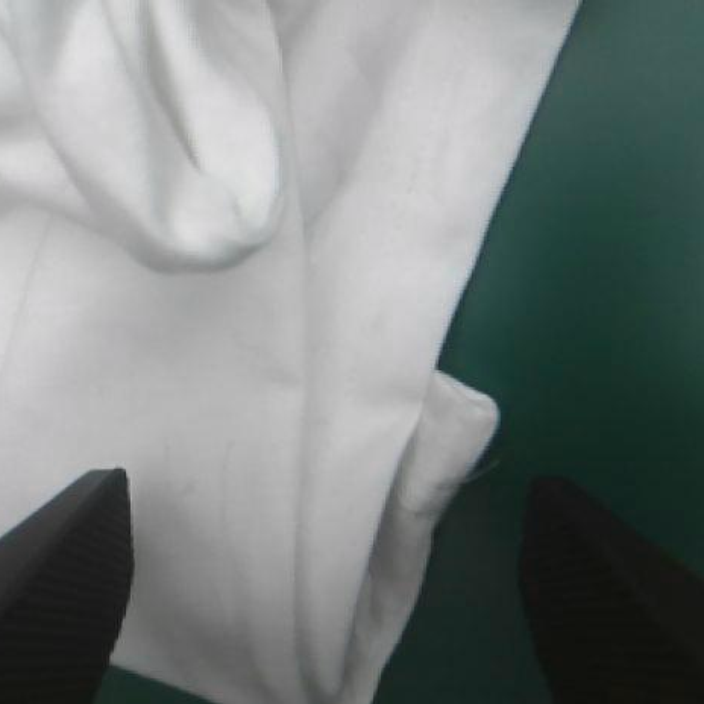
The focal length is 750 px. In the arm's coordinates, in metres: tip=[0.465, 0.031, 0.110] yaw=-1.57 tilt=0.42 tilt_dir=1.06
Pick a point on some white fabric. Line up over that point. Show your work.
White fabric: at (196, 337)
Going straight down, the gripper lands at: (362, 485)
Offset right in the image ≈ -0.035 m
Offset up in the image ≈ 0.025 m
Image right, in the arm's axes = (cos(yaw), sin(yaw)) = (cos(-1.57), sin(-1.57)) = (0.001, -1.000)
Image up, in the arm's axes = (-sin(yaw), cos(yaw)) = (1.000, 0.001)
Move = offset right × image right + offset up × image up = -0.035 × (0.001, -1.000) + 0.025 × (1.000, 0.001) = (0.025, 0.035) m
New position = tip + move = (0.465, 0.031) + (0.025, 0.035) = (0.490, 0.066) m
Distance to move = √(0.025² + 0.035²) = 0.043 m
Already lined up (within 0.02 m)? 0.043 ≥ 0.02, so no
